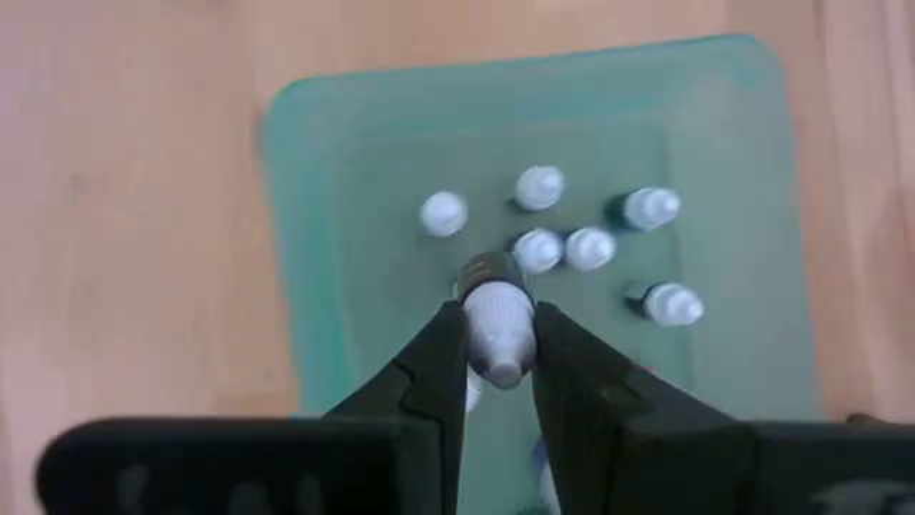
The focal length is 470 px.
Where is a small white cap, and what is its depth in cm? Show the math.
Location: (589, 242)
Edges: (565, 249), (615, 249)
Span in the image = 615 - 565 = 50 px
Actual span ≈ 2.0 cm
Distance = focal length * actual span / span in the image = 470 * 2.0 / 50 = 18.8 cm
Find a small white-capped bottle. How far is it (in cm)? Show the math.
Location: (652, 202)
Edges: (622, 209), (678, 209)
Span in the image = 678 - 622 = 56 px
Actual span ≈ 2.4 cm
Distance = focal length * actual span / span in the image = 470 * 2.4 / 56 = 20.1 cm
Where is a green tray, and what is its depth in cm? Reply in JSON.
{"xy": [659, 115], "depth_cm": 22.9}
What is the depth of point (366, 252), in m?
0.226
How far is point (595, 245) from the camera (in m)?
0.189
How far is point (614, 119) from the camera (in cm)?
22.9
